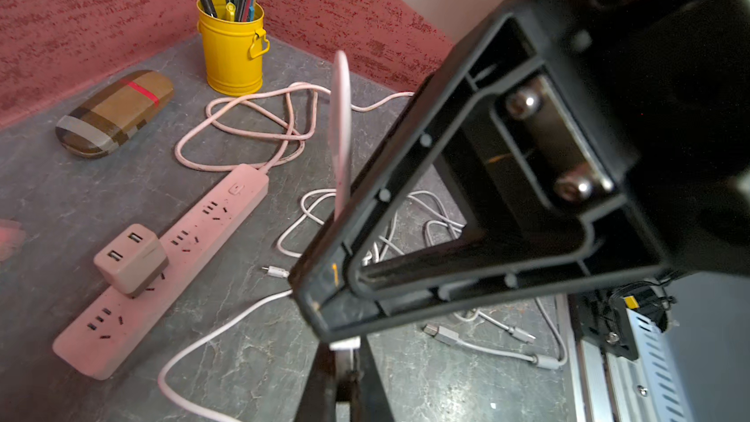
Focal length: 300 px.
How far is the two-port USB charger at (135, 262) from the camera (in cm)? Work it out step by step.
Real size ≈ 4.6 cm
Opposite edges: (114, 238), (151, 281)
Size in the image = sqrt((151 - 114)^2 + (281 - 238)^2) = 57 px
Depth = focal length * real size / size in the image = 300 * 4.6 / 57 = 24.2 cm
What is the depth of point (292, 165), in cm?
43.5
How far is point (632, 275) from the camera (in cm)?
6.4
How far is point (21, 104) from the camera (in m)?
0.401
